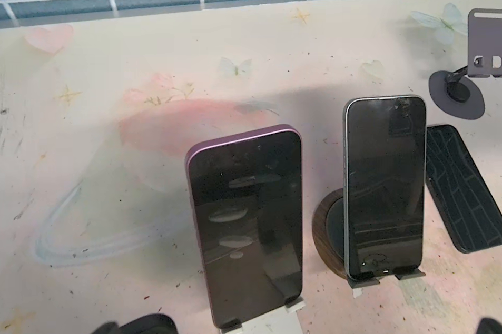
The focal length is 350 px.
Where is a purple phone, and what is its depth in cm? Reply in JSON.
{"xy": [243, 170], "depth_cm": 21.1}
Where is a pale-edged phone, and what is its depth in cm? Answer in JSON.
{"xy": [384, 122], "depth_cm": 28.3}
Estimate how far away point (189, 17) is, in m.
0.491
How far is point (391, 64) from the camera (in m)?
0.512
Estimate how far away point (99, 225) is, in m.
0.327
